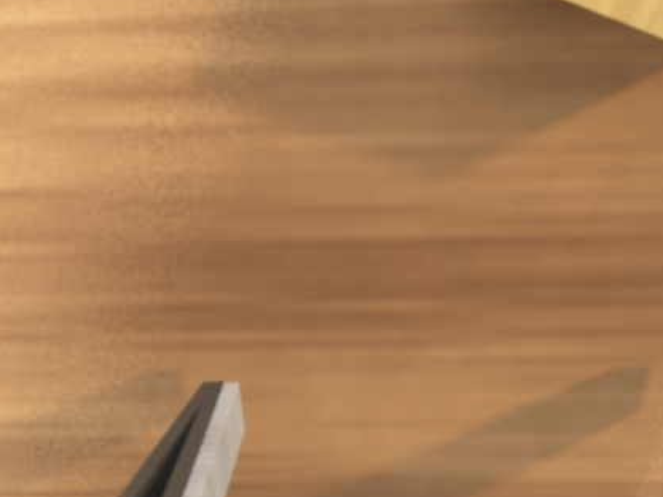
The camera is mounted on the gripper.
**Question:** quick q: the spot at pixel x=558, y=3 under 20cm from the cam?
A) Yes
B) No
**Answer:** A)

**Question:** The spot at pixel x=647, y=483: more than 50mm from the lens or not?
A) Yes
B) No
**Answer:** A)

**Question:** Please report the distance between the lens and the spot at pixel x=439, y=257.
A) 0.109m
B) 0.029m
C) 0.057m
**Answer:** A)

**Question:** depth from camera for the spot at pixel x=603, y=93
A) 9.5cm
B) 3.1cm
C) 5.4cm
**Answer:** A)

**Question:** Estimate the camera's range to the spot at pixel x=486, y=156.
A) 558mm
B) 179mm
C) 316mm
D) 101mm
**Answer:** D)

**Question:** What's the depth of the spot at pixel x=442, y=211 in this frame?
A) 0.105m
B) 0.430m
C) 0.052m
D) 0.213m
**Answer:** A)

